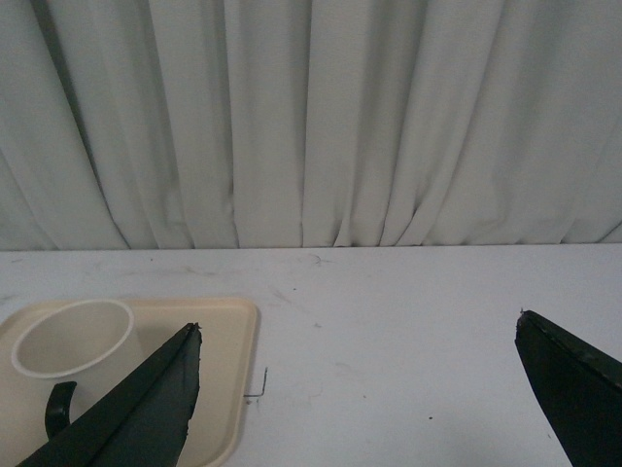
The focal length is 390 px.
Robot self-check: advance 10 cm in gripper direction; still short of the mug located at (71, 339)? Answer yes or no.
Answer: Yes.
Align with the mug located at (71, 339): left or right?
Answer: Left.
